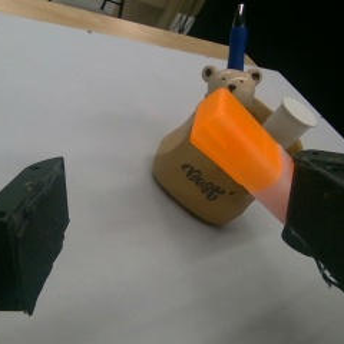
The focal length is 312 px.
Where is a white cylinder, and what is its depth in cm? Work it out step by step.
Position in the image: (291, 121)
Edges: (277, 109), (301, 133)
Size in the image = sqrt((301 - 277)^2 + (133 - 109)^2) = 34 px
True size ≈ 2.2 cm
Distance from the camera = focal length * true size / size in the image = 312 * 2.2 / 34 = 20.2 cm
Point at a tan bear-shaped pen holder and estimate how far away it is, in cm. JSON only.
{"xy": [201, 184], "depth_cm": 21.5}
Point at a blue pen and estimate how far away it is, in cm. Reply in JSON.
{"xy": [237, 43], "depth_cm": 21.3}
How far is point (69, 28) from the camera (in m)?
0.348
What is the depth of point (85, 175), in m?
0.218
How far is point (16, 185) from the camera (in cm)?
7.9
